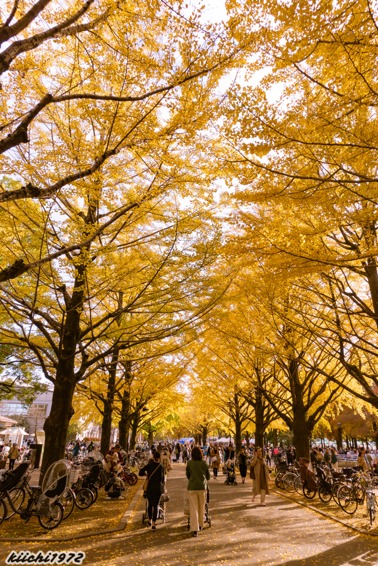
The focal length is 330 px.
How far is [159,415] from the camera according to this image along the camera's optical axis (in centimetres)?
2817

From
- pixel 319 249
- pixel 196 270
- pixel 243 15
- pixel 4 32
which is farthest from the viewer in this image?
pixel 196 270

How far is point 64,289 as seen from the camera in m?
8.24

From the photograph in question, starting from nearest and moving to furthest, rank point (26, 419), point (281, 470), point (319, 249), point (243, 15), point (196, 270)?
point (243, 15)
point (319, 249)
point (196, 270)
point (281, 470)
point (26, 419)

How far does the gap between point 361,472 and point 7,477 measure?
10043 millimetres

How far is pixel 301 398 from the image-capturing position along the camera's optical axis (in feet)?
41.1

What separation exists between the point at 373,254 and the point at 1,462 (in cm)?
1363

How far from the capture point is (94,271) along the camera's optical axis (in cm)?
707

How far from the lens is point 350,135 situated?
4398 mm

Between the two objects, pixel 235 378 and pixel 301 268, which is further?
pixel 235 378

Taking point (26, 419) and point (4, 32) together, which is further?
point (26, 419)

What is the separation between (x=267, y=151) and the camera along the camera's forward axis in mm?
4414

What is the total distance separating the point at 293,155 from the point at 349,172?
1165mm

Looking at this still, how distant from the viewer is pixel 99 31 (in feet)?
17.6

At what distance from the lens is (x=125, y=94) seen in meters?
5.66

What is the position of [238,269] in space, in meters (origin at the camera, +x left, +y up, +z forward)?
(-1.23, 0.34, 8.25)

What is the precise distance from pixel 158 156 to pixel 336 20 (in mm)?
3028

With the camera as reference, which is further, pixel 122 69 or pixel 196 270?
pixel 196 270

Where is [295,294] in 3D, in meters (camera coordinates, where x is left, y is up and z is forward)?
(-2.96, -0.33, 9.23)

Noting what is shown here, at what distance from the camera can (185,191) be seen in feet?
21.9

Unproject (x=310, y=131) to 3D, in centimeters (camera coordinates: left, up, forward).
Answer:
(-158, 197, 434)

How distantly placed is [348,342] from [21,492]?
8.72 meters

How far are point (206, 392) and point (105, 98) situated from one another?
791 inches
